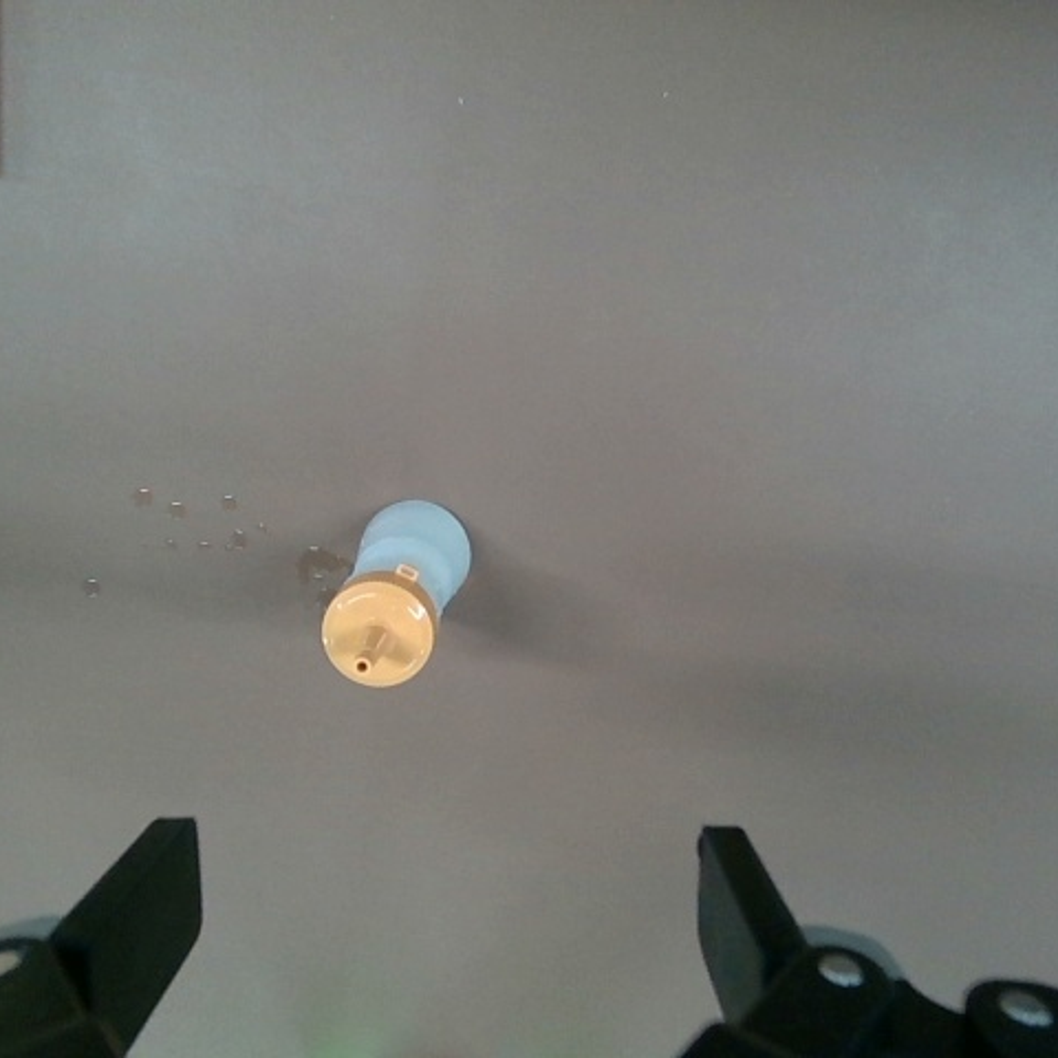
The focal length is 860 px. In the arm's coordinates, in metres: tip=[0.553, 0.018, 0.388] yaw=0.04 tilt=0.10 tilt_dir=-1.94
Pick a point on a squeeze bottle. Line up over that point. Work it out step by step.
Squeeze bottle: at (400, 583)
Spot straight below the gripper: (513, 499)
Gap right in the picture ~ -0.050 m
Gap up in the picture ~ -0.014 m
Picture right, in the arm's axes = (cos(yaw), sin(yaw)) = (cos(0.04), sin(0.04)) = (0.999, 0.040)
Picture up, in the arm's axes = (-sin(yaw), cos(yaw)) = (-0.040, 0.999)
Move = gap right * picture right + gap up * picture up = -0.050 * (0.999, 0.040) + (-0.014) * (-0.040, 0.999) = (-0.049, -0.016) m
Goal = tip + move = (0.553, 0.018) + (-0.049, -0.016) = (0.504, 0.002) m
Length of the move = sqrt((-0.049)**2 + (-0.016)**2) = 0.052 m
Lined up already (within 0.02 m)? 0.052 >= 0.02, so no
